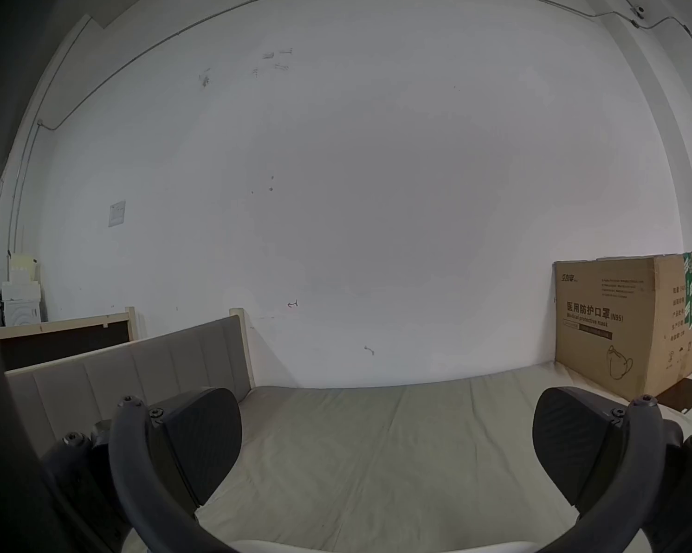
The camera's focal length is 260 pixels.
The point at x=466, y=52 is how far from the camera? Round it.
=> 40 inches.
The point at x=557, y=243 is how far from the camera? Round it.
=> 39 inches.
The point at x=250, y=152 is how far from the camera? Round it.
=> 48 inches.
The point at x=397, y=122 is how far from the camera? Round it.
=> 43 inches.
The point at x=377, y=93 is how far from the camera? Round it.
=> 44 inches.
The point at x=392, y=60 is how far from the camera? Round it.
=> 43 inches.
